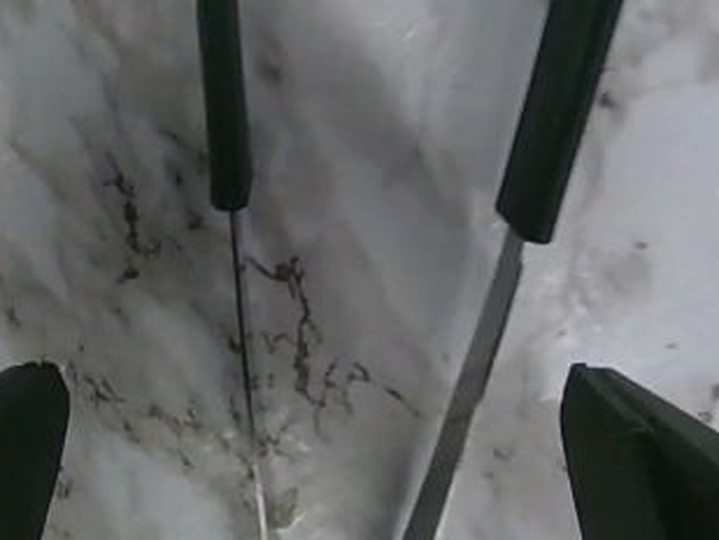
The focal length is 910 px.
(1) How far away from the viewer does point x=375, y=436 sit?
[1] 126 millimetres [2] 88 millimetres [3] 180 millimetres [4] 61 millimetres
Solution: 3
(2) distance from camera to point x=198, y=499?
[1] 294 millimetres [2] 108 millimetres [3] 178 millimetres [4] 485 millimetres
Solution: 3
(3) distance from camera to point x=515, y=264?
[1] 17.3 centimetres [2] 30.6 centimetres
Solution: 1
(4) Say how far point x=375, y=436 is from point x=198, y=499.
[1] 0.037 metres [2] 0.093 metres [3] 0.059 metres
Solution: 1
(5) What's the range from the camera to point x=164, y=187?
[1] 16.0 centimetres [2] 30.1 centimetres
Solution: 1
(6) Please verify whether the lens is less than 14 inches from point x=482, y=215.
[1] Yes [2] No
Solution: 1
